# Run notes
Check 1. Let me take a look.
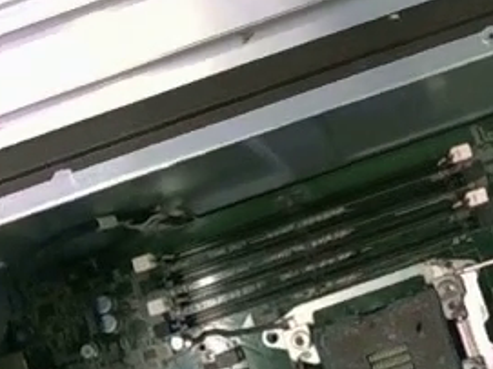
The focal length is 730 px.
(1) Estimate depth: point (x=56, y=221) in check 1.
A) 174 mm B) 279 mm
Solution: B
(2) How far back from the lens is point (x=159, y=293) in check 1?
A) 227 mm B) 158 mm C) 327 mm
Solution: C
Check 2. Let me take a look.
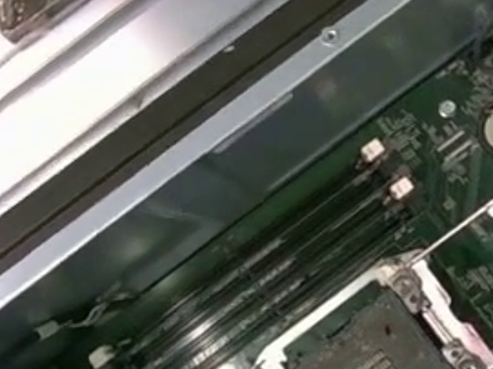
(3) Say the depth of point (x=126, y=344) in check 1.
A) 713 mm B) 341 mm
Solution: B
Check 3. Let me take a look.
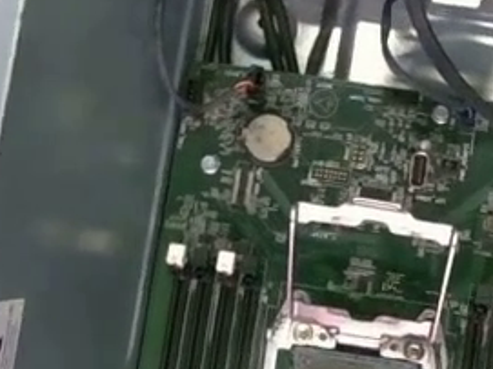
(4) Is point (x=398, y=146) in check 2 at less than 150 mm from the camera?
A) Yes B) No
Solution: B
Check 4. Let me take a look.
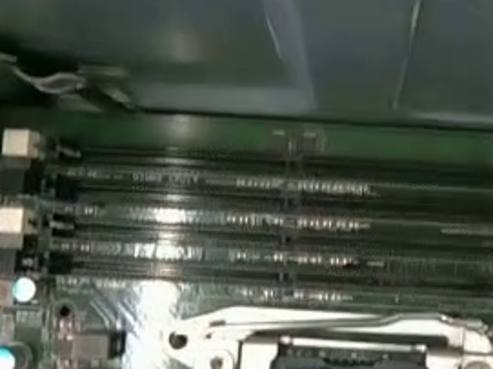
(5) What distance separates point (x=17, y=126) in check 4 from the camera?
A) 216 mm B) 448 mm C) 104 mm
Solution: A
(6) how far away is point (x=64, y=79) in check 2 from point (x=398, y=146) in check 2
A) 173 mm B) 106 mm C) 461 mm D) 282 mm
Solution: A
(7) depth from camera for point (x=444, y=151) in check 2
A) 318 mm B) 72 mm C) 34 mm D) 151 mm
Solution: A
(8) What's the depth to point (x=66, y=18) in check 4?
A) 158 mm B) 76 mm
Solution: A
